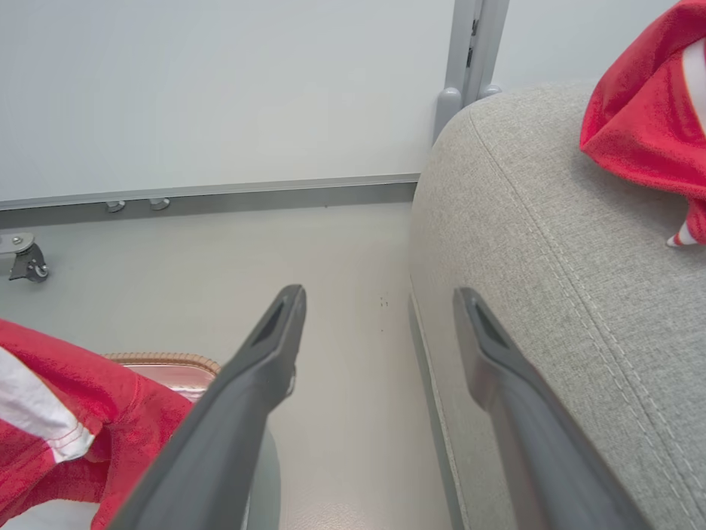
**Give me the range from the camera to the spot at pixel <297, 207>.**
84.0 cm

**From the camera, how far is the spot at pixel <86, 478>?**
27.6 cm

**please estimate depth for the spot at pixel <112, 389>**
26.0 cm

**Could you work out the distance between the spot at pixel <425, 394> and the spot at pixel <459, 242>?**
29.3 cm

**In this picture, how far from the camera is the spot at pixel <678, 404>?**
14.5 cm

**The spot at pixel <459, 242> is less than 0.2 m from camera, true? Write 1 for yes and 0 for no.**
0

